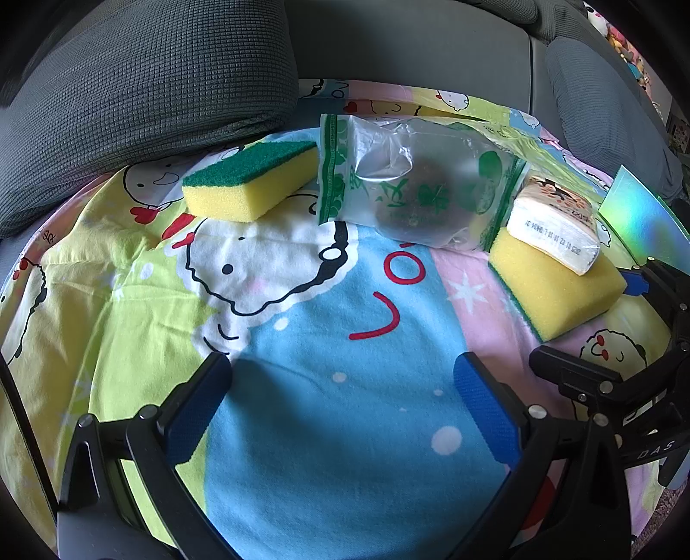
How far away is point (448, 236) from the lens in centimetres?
13.3

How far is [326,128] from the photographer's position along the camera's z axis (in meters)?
0.118

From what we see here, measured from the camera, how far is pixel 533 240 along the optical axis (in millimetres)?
108

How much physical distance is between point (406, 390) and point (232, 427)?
71 mm

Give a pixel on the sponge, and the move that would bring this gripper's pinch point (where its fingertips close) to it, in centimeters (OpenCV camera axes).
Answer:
[556,289], offset (9.9, -3.1, -3.6)

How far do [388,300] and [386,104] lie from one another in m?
0.449

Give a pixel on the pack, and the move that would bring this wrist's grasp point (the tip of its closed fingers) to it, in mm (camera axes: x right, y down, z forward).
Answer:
(556, 220), offset (100, -64, -37)

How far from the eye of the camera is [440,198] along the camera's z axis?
0.388 ft

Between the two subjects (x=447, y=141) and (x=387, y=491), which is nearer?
(x=387, y=491)

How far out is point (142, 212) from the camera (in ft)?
0.640

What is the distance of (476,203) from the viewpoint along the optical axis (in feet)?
0.388

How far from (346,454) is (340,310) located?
2.55 inches

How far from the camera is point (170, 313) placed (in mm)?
116

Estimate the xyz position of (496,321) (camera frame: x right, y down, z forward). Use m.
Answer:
(0.077, 0.021, 0.119)

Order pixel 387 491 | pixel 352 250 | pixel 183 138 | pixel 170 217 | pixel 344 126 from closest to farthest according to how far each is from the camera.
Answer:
pixel 387 491 < pixel 344 126 < pixel 352 250 < pixel 170 217 < pixel 183 138

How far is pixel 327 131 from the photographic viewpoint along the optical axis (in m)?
0.119

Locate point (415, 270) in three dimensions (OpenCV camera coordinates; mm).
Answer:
(37, -6, 139)

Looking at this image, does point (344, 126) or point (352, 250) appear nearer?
point (344, 126)

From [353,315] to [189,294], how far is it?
0.086 meters

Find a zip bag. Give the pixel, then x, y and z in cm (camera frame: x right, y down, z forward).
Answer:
(414,190), at (3.3, -4.3, 11.7)
